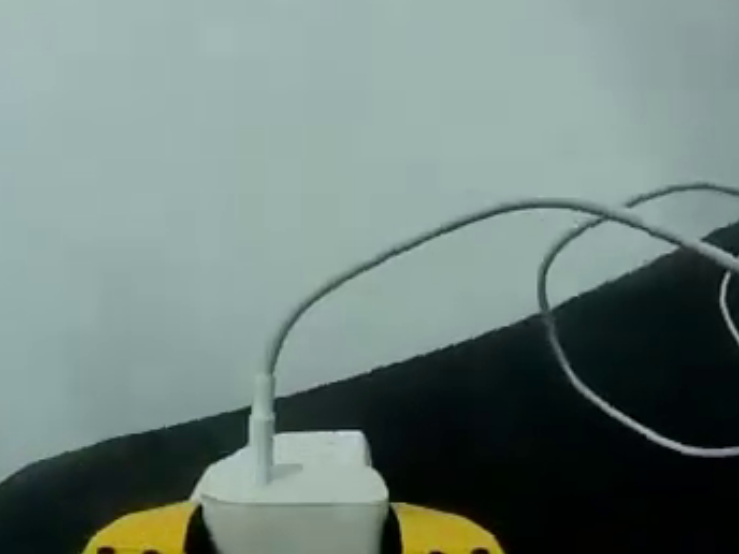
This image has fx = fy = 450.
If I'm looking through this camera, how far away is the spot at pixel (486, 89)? I'd say 42.5cm.
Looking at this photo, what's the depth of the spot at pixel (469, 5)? Somewhere near 41.5cm.
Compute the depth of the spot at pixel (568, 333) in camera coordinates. The spot at pixel (568, 333) sits about 35.7cm away.
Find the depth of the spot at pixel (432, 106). Somewhere near 42.5cm.
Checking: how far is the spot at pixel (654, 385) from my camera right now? About 22.8cm from the camera.
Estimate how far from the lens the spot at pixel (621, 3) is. Approximately 41.9cm.
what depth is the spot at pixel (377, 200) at Roughly 43.3cm from the viewpoint.
